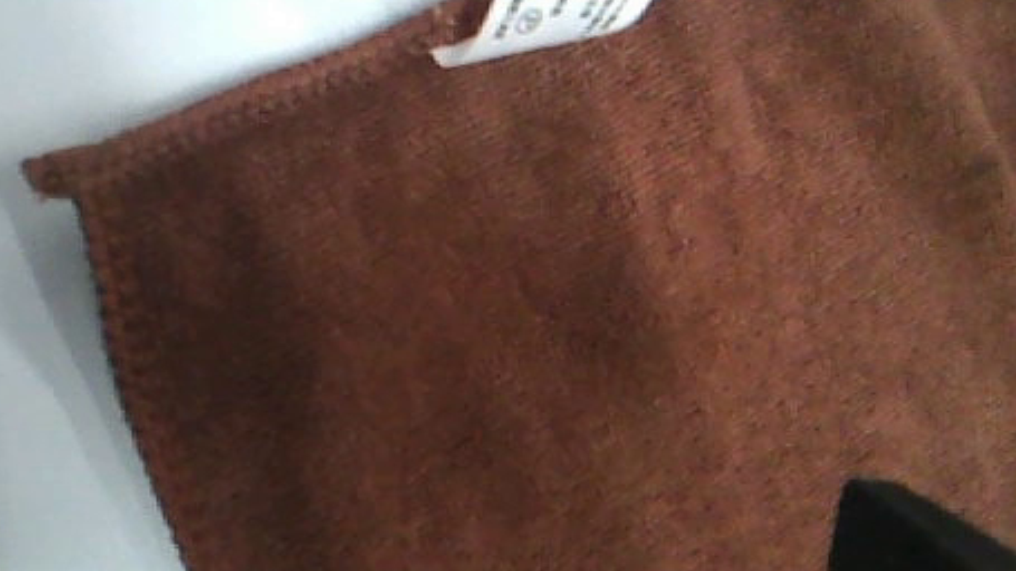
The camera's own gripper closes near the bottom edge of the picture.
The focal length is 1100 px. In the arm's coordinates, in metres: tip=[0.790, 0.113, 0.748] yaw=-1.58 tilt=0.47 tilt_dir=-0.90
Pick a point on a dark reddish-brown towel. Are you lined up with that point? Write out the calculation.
Dark reddish-brown towel: at (512, 357)
Where the gripper would land: (336, 508)
Offset right in the picture ≈ 0.026 m
Offset up in the picture ≈ 0.018 m
Picture right, in the arm's axes = (cos(yaw), sin(yaw)) = (cos(-1.58), sin(-1.58)) = (-0.009, -1.000)
Picture up, in the arm's axes = (-sin(yaw), cos(yaw)) = (1.000, -0.009)
Move = offset right * picture right + offset up * picture up = 0.026 * (-0.009, -1.000) + 0.018 * (1.000, -0.009) = (0.018, -0.026) m
Target = tip + move = (0.790, 0.113) + (0.018, -0.026) = (0.808, 0.087) m
Length of the move = sqrt(0.018^2 + (-0.026)^2) = 0.032 m
Lined up (within 0.02 m)? 0.032 >= 0.02, so no
